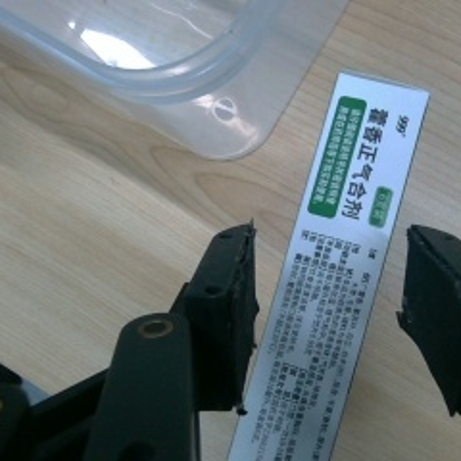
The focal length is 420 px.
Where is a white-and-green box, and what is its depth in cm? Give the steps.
Position in the image: (348, 260)
Edge pixels: (283, 263), (377, 289)
Size in the image = sqrt((377 - 283)^2 + (289 - 263)^2) = 98 px
True size: about 2.8 cm
Distance from the camera = focal length * true size / size in the image = 420 * 2.8 / 98 = 12.0 cm
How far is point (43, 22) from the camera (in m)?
0.230
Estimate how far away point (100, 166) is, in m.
0.220
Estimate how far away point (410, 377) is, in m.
0.201
